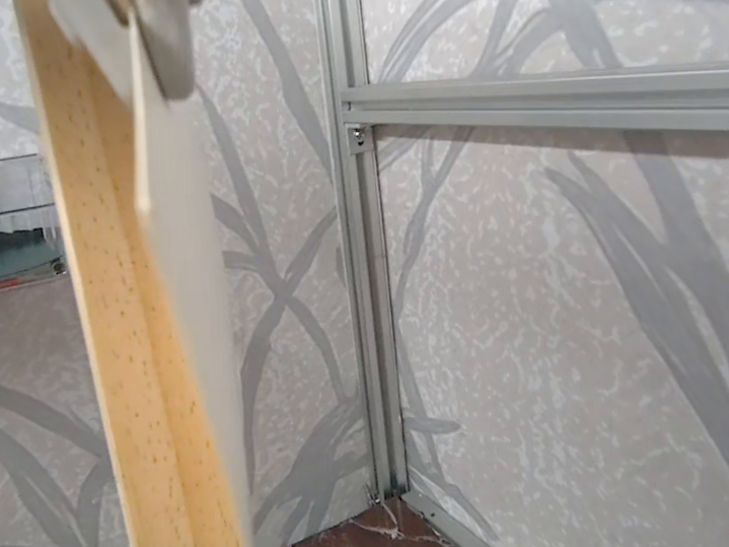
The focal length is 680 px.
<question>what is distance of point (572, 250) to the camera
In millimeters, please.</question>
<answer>525 mm.</answer>
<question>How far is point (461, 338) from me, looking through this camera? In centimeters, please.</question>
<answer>65.4 cm.</answer>
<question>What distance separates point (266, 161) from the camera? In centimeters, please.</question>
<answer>66.4 cm.</answer>
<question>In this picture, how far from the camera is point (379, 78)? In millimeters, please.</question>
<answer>658 mm.</answer>
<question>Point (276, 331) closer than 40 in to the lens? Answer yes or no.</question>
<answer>Yes.</answer>
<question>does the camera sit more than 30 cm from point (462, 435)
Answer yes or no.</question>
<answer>Yes.</answer>
